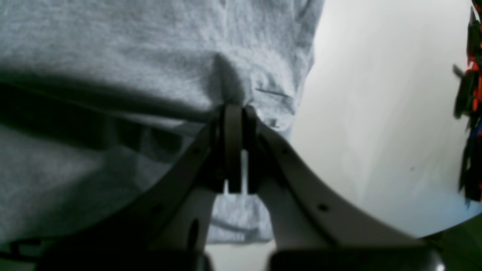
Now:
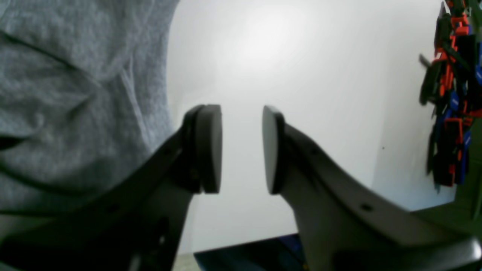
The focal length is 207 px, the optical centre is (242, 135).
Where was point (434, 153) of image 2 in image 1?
[467, 168]
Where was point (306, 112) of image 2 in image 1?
[321, 142]
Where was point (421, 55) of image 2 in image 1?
[454, 66]
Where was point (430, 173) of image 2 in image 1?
[462, 189]
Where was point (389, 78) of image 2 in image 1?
[416, 95]
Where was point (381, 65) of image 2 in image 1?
[406, 82]
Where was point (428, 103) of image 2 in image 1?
[463, 115]
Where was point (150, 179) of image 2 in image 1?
on the gripper
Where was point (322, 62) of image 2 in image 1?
[339, 89]
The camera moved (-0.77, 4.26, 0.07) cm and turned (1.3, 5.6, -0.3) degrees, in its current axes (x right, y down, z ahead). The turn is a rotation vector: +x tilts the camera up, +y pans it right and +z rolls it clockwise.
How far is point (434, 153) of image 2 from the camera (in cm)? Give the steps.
Same point in image 1: (467, 168)
Lens distortion: too large to triangulate
Depth ≈ 47.2 cm
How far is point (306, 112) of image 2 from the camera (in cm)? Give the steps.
Same point in image 1: (321, 142)
Lens distortion: small
With the camera's turn undone = (321, 142) rotated by (-1.3, -5.6, 0.3) degrees = (299, 147)
Disparity in y = 147 - 112 = 35 px
Pixels from centre = 147 - 135 = 12 px
Depth = (focal length × move down - pixels from centre × move ahead) / disparity = (207 × 4.26 - 12 × 0.07) / 35 = (881.82 - 0.84) / 35 = 880.98 / 35 = 25.2 cm
